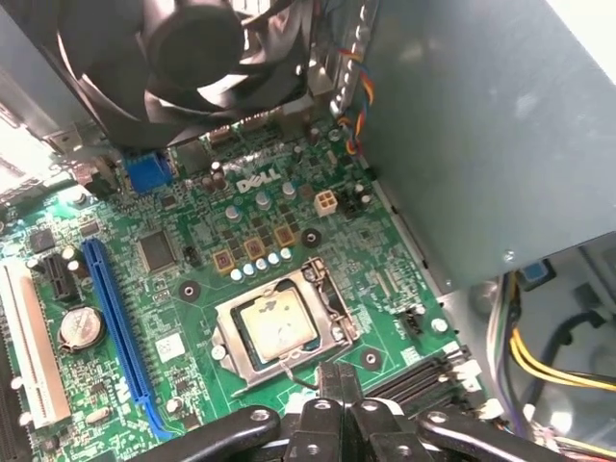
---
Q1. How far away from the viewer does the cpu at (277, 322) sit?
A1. ~8.0 inches

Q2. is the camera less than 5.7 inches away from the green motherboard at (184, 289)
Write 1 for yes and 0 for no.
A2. 0

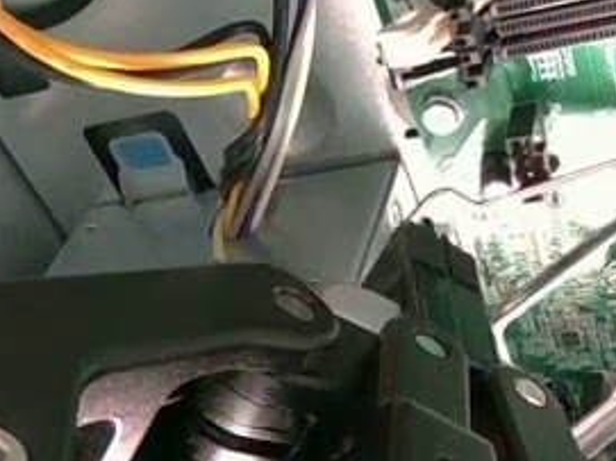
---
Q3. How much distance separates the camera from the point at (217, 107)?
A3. ~8.2 inches

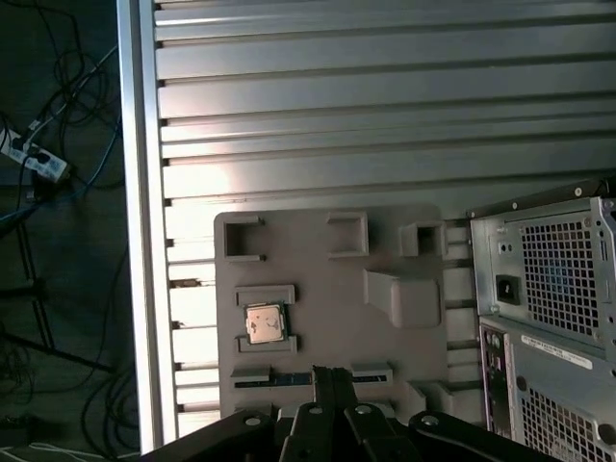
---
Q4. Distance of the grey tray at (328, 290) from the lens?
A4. ~14.3 inches

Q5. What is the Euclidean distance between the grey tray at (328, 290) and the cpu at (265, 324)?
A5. ~2.7 inches

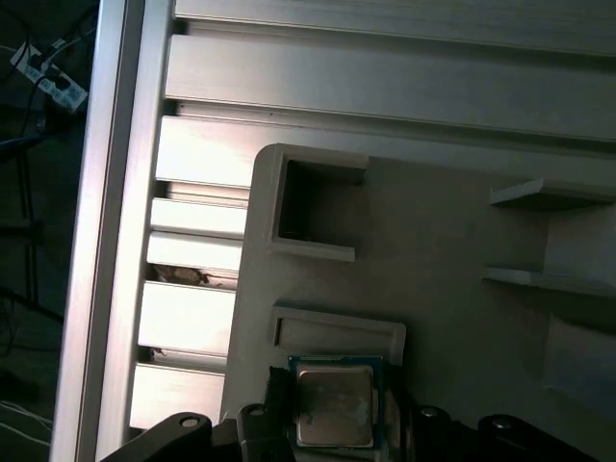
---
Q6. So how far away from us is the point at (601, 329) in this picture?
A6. ~6.6 inches

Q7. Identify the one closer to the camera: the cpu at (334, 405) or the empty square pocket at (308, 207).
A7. the cpu

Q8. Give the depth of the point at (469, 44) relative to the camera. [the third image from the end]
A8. ~6.1 inches

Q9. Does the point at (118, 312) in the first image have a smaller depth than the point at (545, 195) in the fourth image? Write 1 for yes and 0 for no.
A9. 0

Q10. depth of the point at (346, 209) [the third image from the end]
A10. ~7.6 inches

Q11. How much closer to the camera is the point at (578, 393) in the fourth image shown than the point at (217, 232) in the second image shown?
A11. 1.9 inches

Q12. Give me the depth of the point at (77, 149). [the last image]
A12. ~40.5 inches

